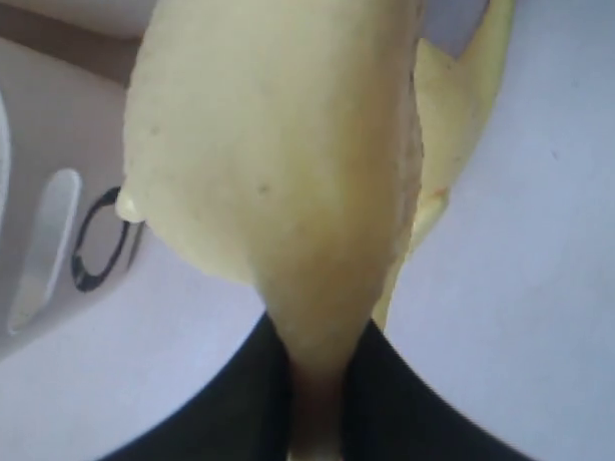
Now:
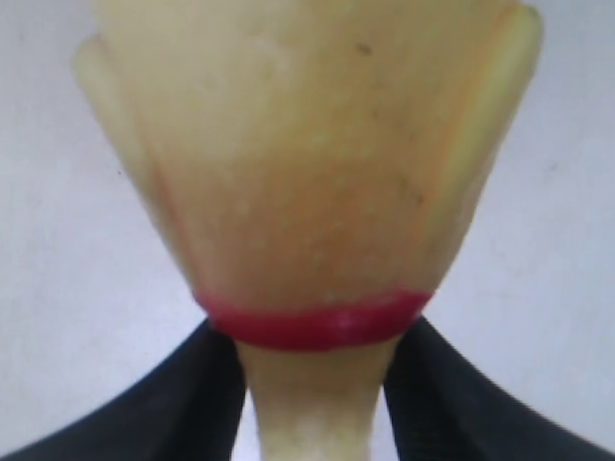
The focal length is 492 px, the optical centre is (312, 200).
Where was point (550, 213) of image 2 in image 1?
[532, 308]
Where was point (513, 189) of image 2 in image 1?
[517, 288]
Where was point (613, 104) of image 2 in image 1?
[581, 266]
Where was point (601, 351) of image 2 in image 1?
[540, 395]
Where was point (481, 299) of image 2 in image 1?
[482, 338]
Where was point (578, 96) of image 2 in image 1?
[563, 255]
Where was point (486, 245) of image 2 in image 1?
[494, 311]
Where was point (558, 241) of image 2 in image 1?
[533, 324]
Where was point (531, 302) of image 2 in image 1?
[508, 351]
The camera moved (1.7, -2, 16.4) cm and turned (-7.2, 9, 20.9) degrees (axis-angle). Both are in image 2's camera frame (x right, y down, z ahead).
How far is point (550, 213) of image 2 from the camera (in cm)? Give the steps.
Match in image 1: (532, 308)
Lens distortion: small
With the camera's turn undone = (532, 308) rotated by (7.2, -9, -20.9) degrees = (456, 176)
Shift in x = 456 - 550 = -94 px
Pixels from centre = 456 - 312 = 144 px
Depth = (focal length * move right - pixels from centre * move ahead) / shift = (492 * 1.7 - 144 * 16.4) / (-94) = (836.4 - 2361.6) / (-94) = -1525.2 / (-94) = 16.2 cm
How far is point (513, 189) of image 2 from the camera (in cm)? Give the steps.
Match in image 1: (517, 288)
Lens distortion: small
With the camera's turn undone = (517, 288) rotated by (7.2, -9, -20.9) degrees = (438, 163)
Shift in x = 438 - 513 = -75 px
Pixels from centre = 438 - 312 = 126 px
Depth = (focal length * move right - pixels from centre * move ahead) / shift = (492 * 1.7 - 126 * 16.4) / (-75) = (836.4 - 2066.4) / (-75) = -1230 / (-75) = 16.4 cm
